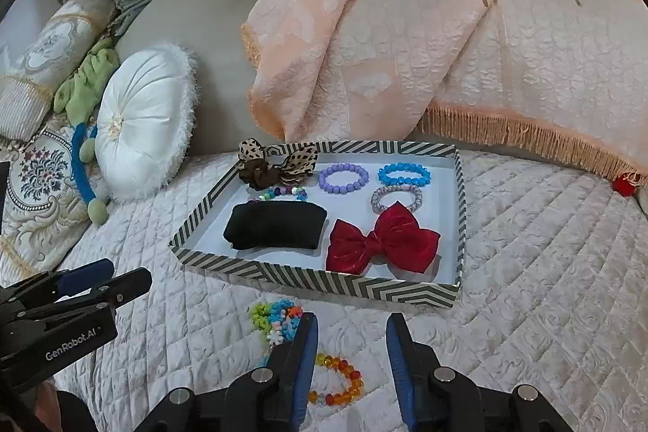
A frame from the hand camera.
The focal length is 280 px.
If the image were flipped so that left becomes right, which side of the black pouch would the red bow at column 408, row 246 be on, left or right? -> left
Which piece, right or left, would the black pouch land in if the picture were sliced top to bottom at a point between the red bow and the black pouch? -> left
